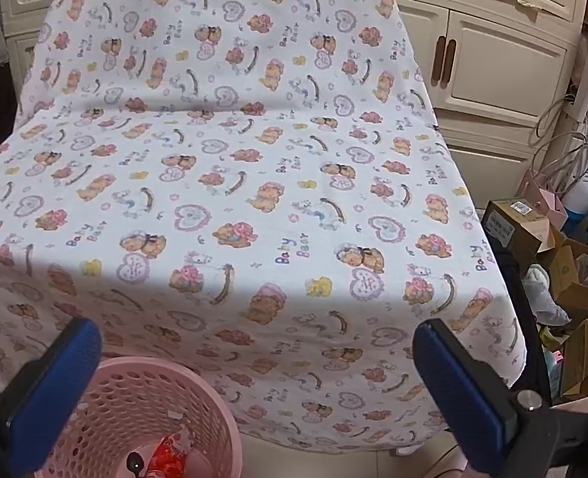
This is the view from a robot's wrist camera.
Locate a wrapper and estimate the distance from the camera (m).
(x=165, y=472), 0.440 m

